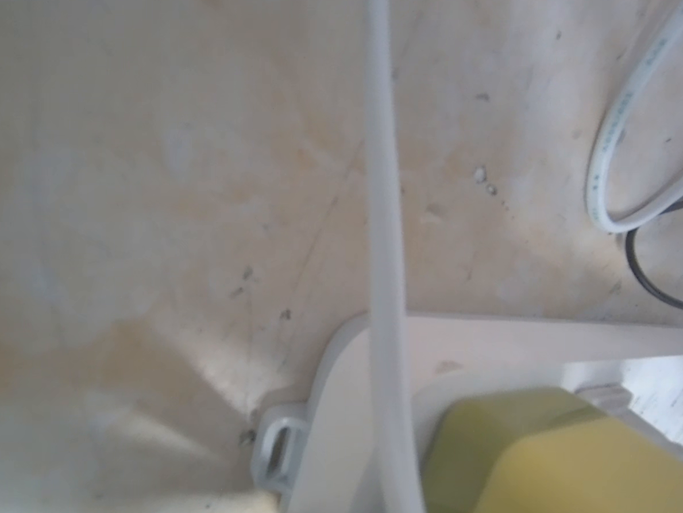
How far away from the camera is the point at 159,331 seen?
2.42 inches

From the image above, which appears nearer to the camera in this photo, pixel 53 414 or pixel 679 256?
pixel 53 414

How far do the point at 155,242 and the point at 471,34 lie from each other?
62mm

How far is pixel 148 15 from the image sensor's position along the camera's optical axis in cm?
4.8

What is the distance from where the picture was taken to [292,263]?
2.71 inches

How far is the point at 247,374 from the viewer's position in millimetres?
71

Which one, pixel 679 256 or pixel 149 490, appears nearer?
pixel 149 490

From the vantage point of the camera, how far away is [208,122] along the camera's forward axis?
0.055m

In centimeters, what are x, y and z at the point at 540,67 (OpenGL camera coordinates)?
(3.9, 3.4, -8.1)

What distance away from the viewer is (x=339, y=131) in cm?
6.6

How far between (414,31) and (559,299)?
90 millimetres

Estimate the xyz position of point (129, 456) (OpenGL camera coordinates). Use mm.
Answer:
(-39, -34, -66)

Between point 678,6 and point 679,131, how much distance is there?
36 millimetres

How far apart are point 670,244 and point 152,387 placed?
0.170 m

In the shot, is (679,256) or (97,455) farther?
(679,256)

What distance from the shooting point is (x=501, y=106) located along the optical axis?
0.080 metres

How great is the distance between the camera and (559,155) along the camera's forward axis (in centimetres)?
9.4

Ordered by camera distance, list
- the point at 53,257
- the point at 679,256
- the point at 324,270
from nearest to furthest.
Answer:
the point at 53,257, the point at 324,270, the point at 679,256

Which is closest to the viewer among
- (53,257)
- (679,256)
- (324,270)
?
(53,257)

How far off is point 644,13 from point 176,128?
0.324 feet

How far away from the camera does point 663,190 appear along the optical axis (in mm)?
123

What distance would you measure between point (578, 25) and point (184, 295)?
0.088 m

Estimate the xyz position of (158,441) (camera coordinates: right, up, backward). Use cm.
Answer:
(-3.4, -3.2, -6.7)
